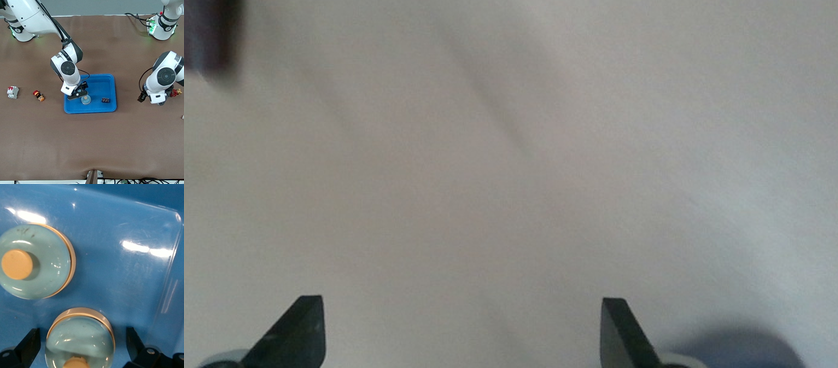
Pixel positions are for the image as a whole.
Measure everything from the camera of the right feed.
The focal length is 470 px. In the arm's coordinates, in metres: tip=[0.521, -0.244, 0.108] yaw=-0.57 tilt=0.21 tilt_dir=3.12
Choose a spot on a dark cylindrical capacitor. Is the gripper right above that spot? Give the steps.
Dark cylindrical capacitor: pixel (206, 15)
Where the gripper would land: (508, 213)
Gap right in the picture ≈ -0.171 m
Gap up in the picture ≈ 0.117 m
Picture right, in the arm's axes = (cos(yaw), sin(yaw)) = (cos(-0.57), sin(-0.57)) = (0.842, -0.540)
Picture up, in the arm's axes = (-sin(yaw), cos(yaw)) = (0.540, 0.842)
Move = gap right · picture right + gap up · picture up = -0.171 · (0.842, -0.540) + 0.117 · (0.540, 0.842) = (-0.081, 0.191) m
Target = tip + move = (0.521, -0.244) + (-0.081, 0.191) = (0.440, -0.053) m
Length of the move = √((-0.081)² + 0.191²) = 0.207 m
Lined up (within 0.02 m)? 0.207 ≥ 0.02, so no
